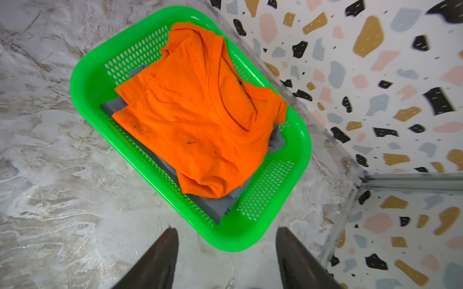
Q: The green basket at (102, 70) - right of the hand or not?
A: No
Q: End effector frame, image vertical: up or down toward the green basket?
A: Up
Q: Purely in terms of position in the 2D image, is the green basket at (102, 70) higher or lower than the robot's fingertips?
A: Higher
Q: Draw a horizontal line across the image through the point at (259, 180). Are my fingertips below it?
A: Yes
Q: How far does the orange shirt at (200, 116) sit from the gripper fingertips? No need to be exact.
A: ~9 inches
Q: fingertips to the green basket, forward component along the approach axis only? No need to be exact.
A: ~8 inches
